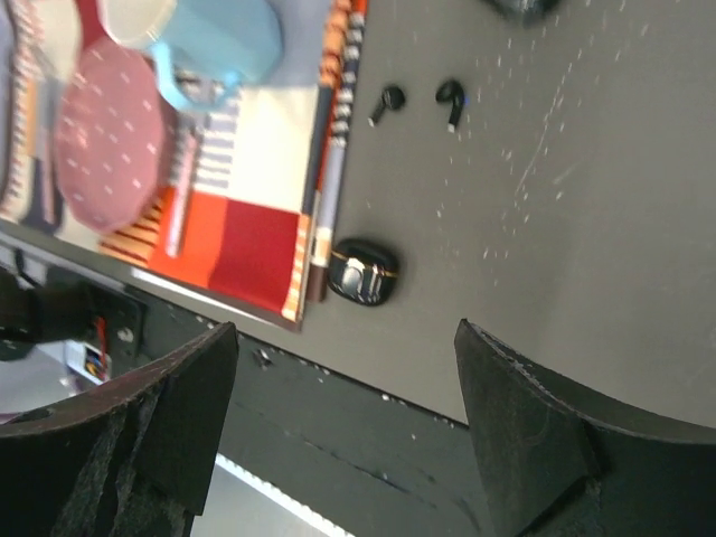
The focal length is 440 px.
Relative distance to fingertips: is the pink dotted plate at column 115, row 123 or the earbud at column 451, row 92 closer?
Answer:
earbud
